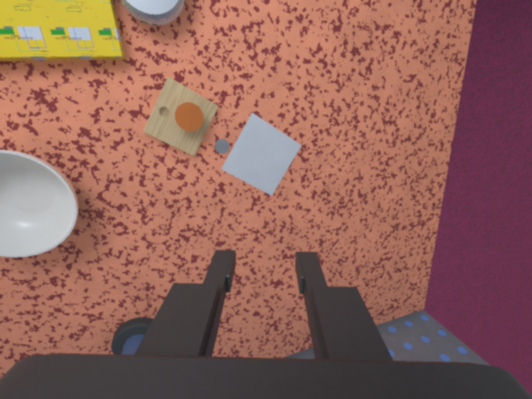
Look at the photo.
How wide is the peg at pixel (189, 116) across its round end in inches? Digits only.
1.6
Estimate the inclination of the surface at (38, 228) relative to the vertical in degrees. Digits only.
46
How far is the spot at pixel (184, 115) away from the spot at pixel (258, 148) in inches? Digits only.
5.3
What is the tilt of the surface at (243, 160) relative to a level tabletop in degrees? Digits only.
0
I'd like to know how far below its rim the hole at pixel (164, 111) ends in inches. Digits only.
0.2
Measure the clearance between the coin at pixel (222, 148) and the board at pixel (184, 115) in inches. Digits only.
0.8
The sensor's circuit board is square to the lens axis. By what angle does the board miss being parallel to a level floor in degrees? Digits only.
25
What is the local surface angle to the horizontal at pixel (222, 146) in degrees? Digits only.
0
